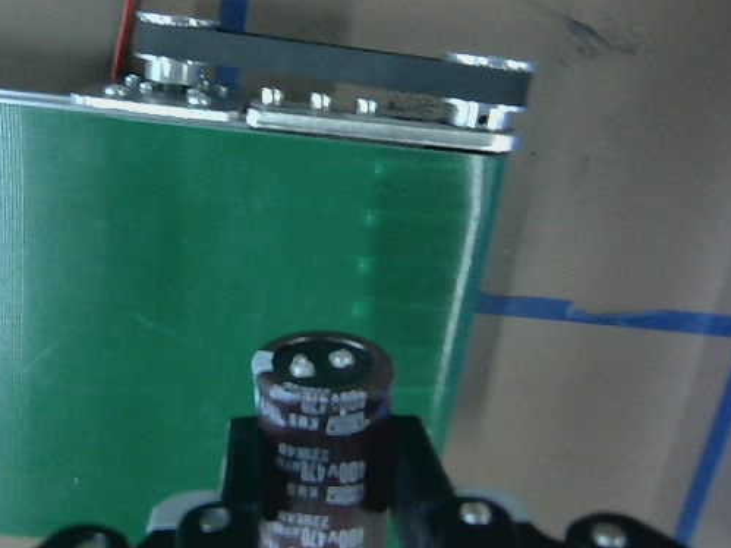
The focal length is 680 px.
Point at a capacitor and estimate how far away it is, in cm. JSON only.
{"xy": [320, 383], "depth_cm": 13.7}
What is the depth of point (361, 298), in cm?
21.1
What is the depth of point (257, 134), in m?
0.193
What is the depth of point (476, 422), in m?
0.304
